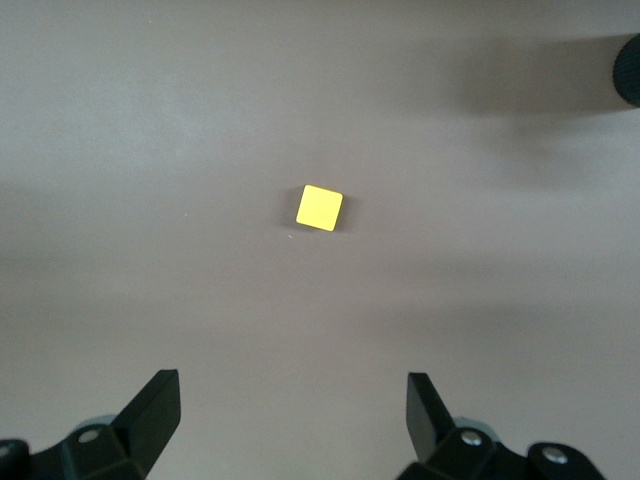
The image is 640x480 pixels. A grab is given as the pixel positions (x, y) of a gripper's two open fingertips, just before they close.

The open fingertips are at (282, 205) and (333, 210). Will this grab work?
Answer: No

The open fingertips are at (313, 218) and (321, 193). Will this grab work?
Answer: No

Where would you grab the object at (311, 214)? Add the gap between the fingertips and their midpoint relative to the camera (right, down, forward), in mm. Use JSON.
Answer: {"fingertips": [[294, 199], [344, 213]], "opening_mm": 70, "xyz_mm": [-4, -47, 525]}

